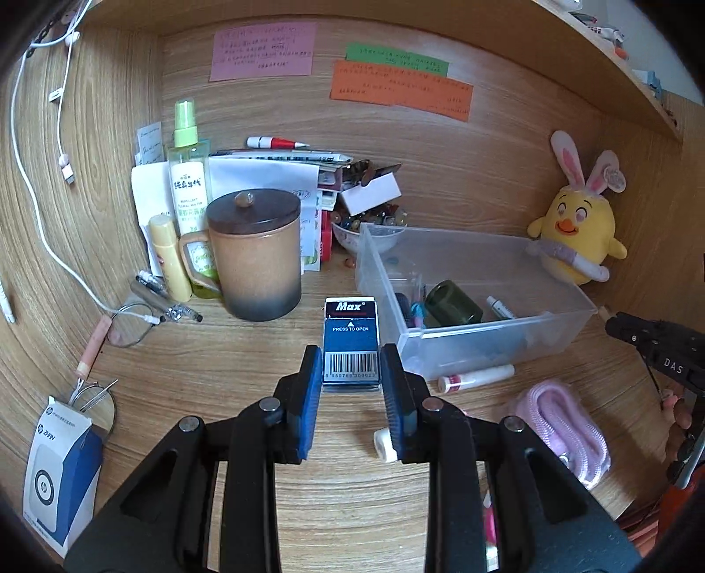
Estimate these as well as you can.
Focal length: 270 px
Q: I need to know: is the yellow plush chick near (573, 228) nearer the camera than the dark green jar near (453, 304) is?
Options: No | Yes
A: No
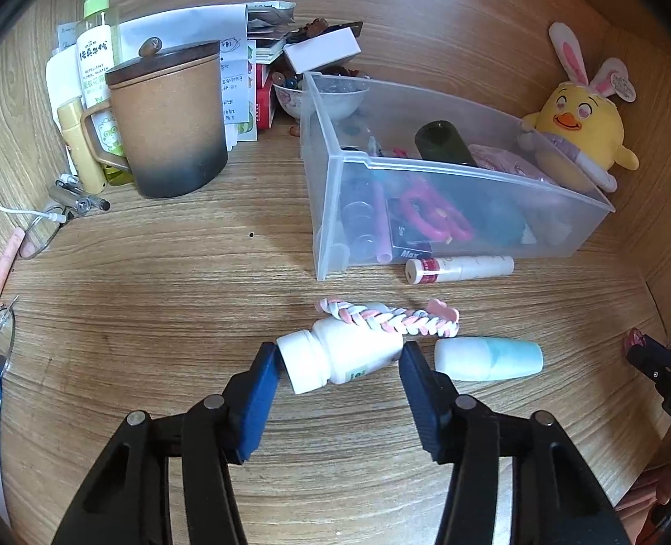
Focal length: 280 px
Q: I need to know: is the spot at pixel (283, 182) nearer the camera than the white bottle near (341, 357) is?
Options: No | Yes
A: No
